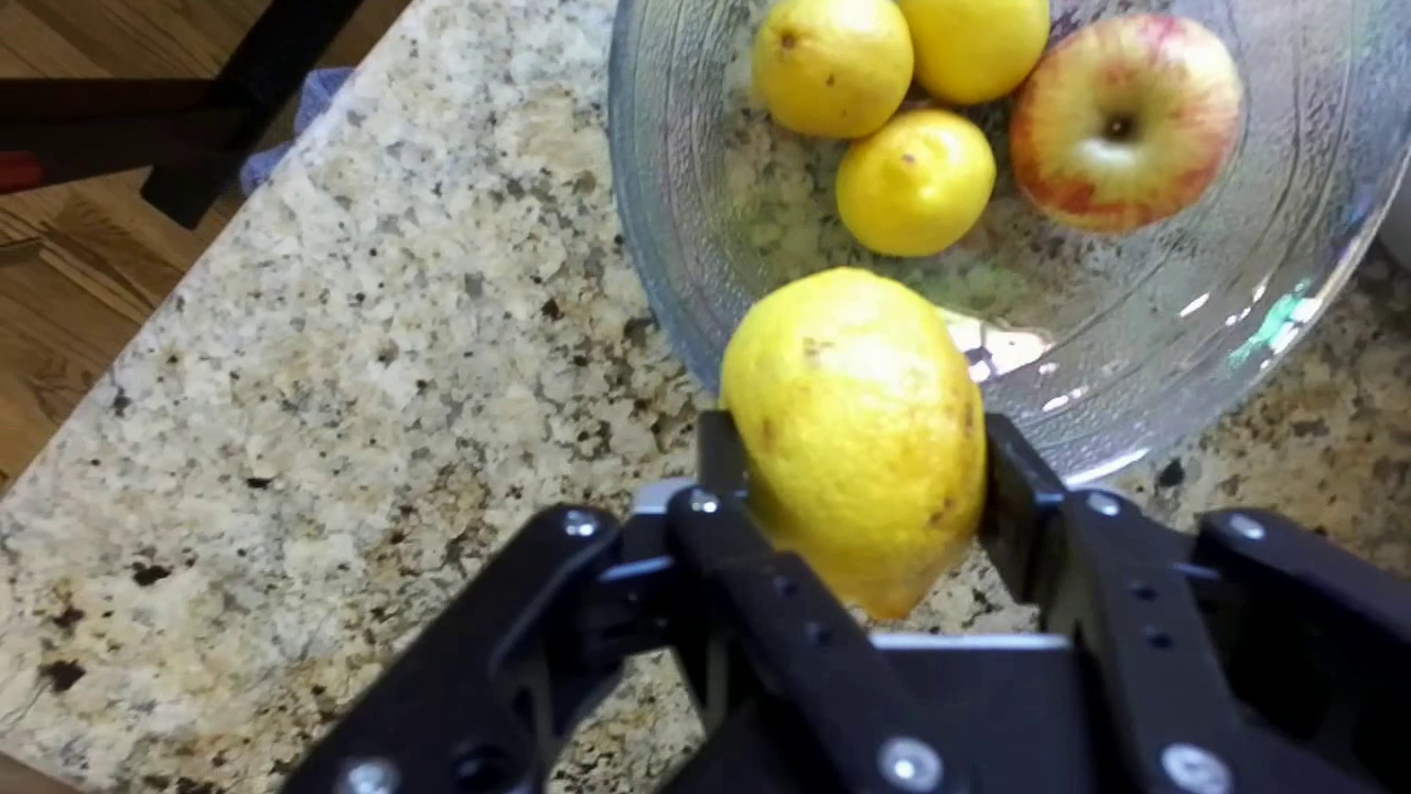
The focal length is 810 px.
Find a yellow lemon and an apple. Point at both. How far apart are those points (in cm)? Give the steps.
Yellow lemon: at (918, 169), depth: about 30.9 cm
Apple: at (1124, 125), depth: about 30.2 cm
Offset across the image: about 7.7 cm
Depth offset = 30.9 - 30.2 = 0.7 cm
Distance = sqrt(offset across the image^2 + depth offset^2) = sqrt(7.7^2 + 0.7^2) = 7.7 cm
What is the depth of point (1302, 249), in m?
0.337
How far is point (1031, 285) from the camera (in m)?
0.404
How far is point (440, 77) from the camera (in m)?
0.342
